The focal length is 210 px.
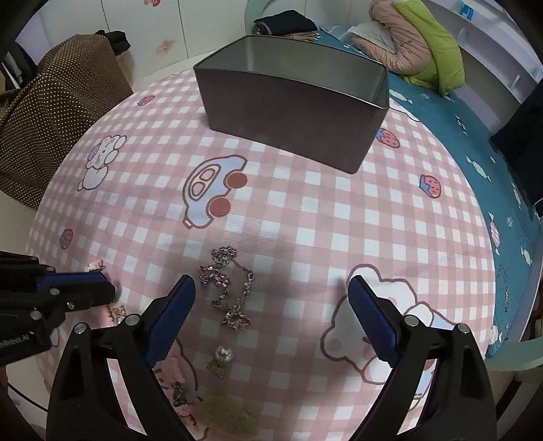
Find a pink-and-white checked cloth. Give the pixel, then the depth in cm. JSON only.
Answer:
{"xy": [305, 217], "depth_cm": 14.3}

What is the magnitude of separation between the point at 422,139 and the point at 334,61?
131mm

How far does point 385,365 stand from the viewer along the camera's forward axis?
10.0cm

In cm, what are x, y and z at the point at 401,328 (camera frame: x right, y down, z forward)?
(5.2, 4.3, 6.4)

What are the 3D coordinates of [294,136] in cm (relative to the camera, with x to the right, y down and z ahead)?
(1.7, -6.4, 14.9)

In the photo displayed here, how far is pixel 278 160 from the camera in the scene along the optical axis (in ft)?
0.54

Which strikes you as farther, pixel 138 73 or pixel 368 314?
pixel 138 73

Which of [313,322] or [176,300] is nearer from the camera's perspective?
[176,300]

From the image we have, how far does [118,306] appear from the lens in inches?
4.51

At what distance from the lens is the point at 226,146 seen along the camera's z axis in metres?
0.17

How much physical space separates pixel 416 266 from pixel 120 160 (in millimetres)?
285

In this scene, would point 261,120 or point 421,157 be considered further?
point 421,157

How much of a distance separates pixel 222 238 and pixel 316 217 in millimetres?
65

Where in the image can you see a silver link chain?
[227,288]

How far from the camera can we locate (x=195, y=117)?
0.19m

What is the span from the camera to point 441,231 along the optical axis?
0.14 metres

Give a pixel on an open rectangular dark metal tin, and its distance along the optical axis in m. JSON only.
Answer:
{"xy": [291, 112], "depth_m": 0.129}

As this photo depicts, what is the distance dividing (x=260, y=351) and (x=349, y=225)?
102mm

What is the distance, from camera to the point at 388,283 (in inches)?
4.85

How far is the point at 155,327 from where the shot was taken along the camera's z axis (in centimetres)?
6.6
